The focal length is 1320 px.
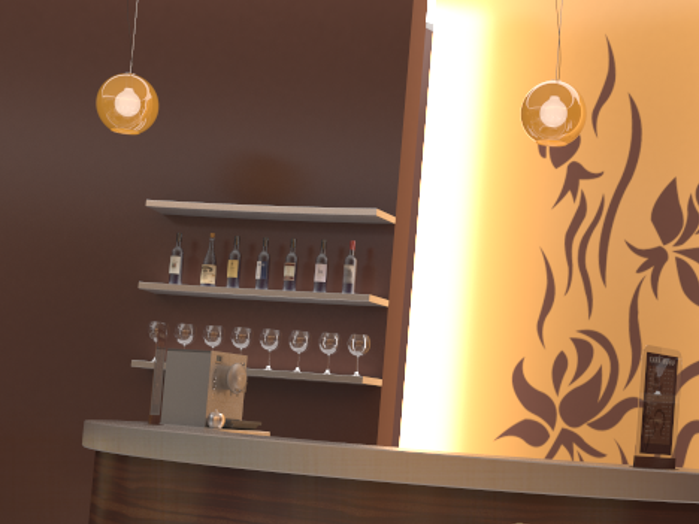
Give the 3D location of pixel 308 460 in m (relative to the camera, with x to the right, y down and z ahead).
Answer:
(-0.13, 0.62, 4.13)

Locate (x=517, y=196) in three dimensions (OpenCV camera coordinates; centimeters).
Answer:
(96, -38, 757)

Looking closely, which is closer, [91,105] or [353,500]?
[353,500]

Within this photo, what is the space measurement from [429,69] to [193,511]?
5.08 metres

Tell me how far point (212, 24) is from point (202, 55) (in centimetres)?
18

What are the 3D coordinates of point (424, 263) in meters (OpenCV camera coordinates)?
(0.45, 0.01, 7.87)

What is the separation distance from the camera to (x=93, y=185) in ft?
24.9

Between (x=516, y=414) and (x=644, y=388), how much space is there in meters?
3.03

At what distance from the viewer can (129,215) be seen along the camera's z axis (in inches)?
297

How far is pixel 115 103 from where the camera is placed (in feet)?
21.4

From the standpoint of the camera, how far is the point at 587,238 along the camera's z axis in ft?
23.9

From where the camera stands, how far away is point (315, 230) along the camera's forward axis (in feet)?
23.8

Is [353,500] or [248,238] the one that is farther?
[248,238]

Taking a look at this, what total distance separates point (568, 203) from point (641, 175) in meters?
0.45

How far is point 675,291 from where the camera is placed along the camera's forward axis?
6.93m

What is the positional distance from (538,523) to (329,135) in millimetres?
3635

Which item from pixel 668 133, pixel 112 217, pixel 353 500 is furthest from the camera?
pixel 112 217

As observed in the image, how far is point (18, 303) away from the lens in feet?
24.8

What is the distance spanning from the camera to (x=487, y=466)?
13.2ft

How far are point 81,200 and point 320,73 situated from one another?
1.52m

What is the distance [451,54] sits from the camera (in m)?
7.98

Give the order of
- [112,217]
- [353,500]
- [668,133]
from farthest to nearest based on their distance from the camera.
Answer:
[112,217] → [668,133] → [353,500]
